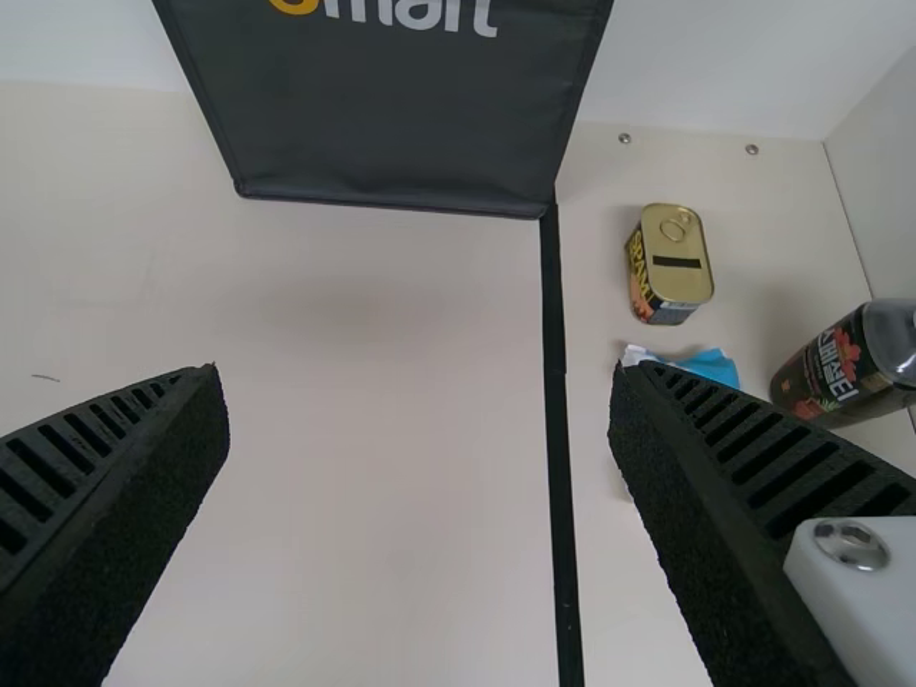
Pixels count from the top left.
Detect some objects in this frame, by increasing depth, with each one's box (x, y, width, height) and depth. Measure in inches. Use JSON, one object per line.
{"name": "black bottle", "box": [770, 299, 146, 129], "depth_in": 14.9}
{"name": "black fabric bag", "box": [153, 0, 460, 218], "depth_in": 16.9}
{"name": "yellow rectangular tin can", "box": [625, 203, 89, 122], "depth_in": 18.5}
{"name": "blue plastic packet", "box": [621, 345, 119, 44], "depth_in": 18.7}

